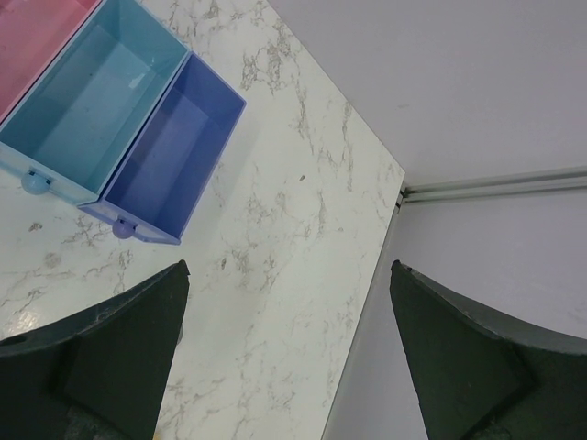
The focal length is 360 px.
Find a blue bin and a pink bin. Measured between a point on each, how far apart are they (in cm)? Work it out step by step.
Blue bin: at (66, 137), depth ≈ 32.4 cm
Pink bin: at (38, 27), depth ≈ 31.3 cm
Difference across the image ≈ 9.6 cm
Depth difference = 32.4 − 31.3 = 1.1 cm
Distance = √(difference across the image² + depth difference²) = √(9.6² + 1.1²) = 9.7 cm
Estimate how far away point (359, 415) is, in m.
0.585
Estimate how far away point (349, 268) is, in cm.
58.7
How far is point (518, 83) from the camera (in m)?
0.458
